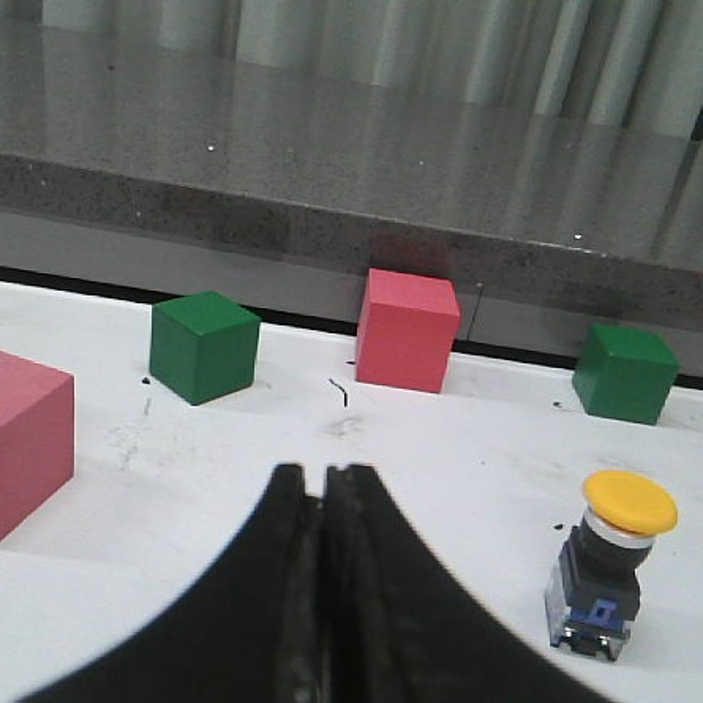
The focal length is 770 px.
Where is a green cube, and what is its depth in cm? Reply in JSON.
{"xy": [203, 346], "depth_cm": 44.9}
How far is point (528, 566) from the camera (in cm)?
38.7
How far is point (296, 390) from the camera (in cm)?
49.8
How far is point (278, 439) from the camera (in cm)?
44.7
